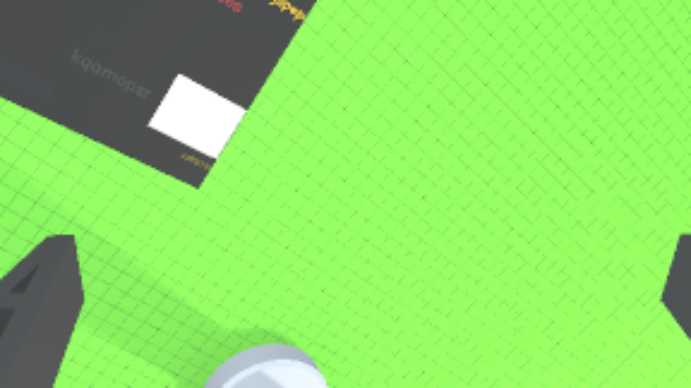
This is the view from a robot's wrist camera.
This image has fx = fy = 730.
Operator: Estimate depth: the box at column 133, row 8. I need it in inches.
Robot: Approx. 11.0 inches
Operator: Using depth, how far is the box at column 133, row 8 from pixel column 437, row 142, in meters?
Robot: Approx. 0.244 meters
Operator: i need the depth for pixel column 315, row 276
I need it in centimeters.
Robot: Approx. 48.2 centimeters
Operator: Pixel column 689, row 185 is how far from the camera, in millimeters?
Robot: Approx. 586 millimeters
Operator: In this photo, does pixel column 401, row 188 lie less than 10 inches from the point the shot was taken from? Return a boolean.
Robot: False
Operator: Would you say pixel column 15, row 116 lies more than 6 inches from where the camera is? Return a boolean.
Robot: True
